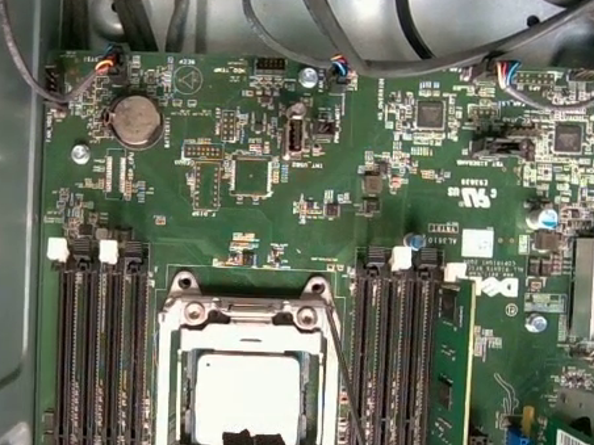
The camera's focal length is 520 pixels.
(1) If the round coin battery at (134, 121) were moved to the other side of the cpu, which way would it travel in the picture, left or right?
Options: right | left
Solution: right
(2) Sweeping your eyes across the image from right to left, which do you reach first, the cpu or the round coin battery at (134, 121)?
Options: the round coin battery | the cpu
Solution: the cpu
